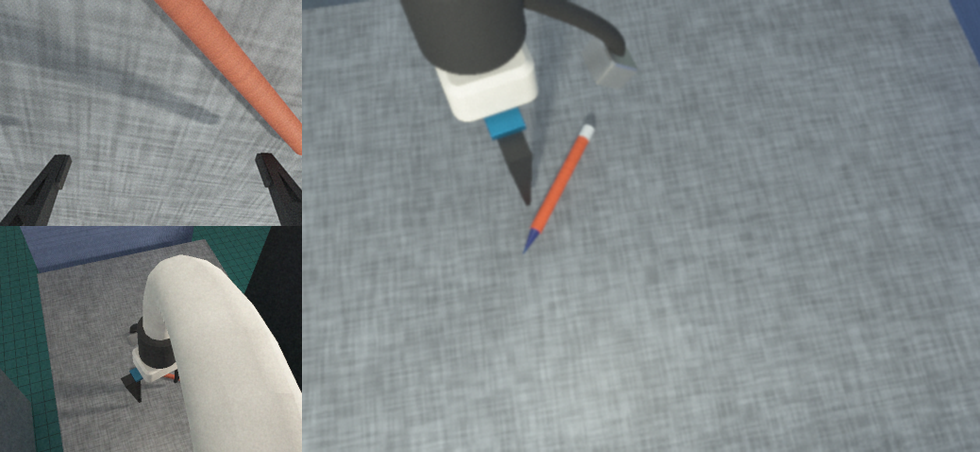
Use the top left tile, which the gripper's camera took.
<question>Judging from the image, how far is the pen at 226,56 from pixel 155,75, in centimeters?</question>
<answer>2.9 cm or so.</answer>
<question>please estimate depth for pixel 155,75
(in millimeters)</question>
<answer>It's about 101 mm away.</answer>
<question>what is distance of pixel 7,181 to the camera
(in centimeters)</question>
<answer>Looks like 14.6 cm.</answer>
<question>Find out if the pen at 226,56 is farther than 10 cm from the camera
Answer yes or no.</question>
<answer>No</answer>
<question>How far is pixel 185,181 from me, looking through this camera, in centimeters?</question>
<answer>Somewhere near 14.3 cm.</answer>
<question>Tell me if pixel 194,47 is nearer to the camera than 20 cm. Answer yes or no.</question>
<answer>Yes</answer>
